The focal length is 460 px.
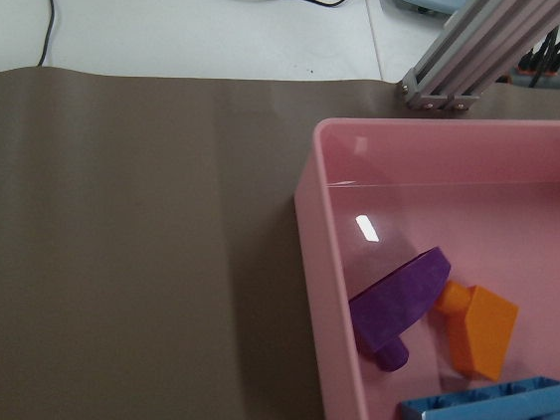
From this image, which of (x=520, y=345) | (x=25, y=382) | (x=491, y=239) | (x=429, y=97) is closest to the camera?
(x=25, y=382)

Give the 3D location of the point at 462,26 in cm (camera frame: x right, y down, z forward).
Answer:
(15.6, -15.8, 39.8)

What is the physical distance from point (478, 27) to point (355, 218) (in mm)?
187

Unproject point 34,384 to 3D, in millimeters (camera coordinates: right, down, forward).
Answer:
(-167, 118, 312)

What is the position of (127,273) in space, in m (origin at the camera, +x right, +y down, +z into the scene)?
(-0.114, 0.047, 0.345)

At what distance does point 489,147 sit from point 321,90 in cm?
15.5

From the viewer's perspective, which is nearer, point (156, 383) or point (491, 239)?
point (156, 383)

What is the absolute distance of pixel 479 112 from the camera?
17.94 inches

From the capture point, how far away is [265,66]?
0.55 metres

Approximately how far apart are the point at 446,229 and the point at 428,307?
0.283 ft

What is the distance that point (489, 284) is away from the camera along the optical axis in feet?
1.31

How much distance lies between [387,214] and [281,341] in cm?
14.1

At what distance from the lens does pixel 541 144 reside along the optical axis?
41.1 cm

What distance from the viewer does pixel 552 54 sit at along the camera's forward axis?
54.0 centimetres

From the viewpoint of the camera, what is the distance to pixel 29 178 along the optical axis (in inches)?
13.92

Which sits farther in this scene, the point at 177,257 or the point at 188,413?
the point at 177,257

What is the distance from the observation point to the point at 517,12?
36.2 cm

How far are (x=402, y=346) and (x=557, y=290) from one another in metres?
0.16

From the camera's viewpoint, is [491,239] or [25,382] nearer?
[25,382]

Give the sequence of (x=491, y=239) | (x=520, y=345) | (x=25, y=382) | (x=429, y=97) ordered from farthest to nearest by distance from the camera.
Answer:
(x=429, y=97)
(x=491, y=239)
(x=520, y=345)
(x=25, y=382)

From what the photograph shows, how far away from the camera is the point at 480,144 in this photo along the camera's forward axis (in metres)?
0.39

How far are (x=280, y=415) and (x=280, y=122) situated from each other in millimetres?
238

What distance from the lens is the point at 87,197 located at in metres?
0.35
